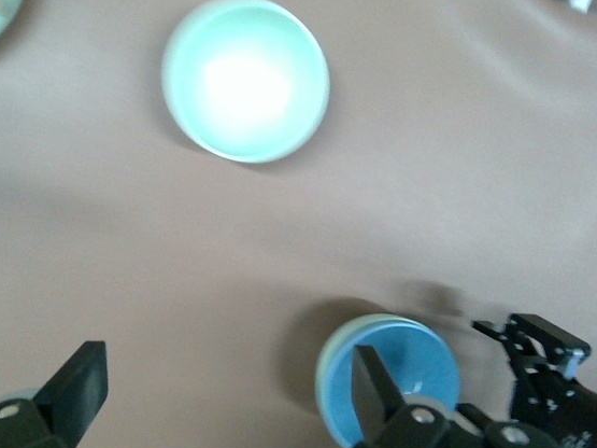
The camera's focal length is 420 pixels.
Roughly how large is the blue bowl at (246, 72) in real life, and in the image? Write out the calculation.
Actual size ≈ 13.5 cm
Opposite edges: (189, 136), (301, 23)
Apparent size = sqrt((301 - 189)^2 + (136 - 23)^2) = 159 px
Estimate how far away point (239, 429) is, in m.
0.45
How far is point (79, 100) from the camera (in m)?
0.40
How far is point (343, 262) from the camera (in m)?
0.44
